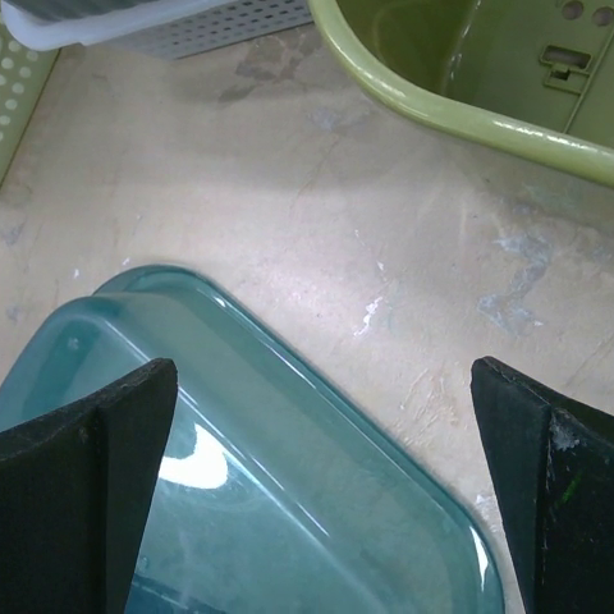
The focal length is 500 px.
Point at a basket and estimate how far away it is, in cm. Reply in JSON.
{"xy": [200, 32], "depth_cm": 32.8}
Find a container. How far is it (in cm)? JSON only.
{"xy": [601, 90], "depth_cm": 25.7}
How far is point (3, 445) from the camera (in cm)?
8.3
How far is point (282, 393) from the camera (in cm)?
34.3
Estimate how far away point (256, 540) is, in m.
0.352
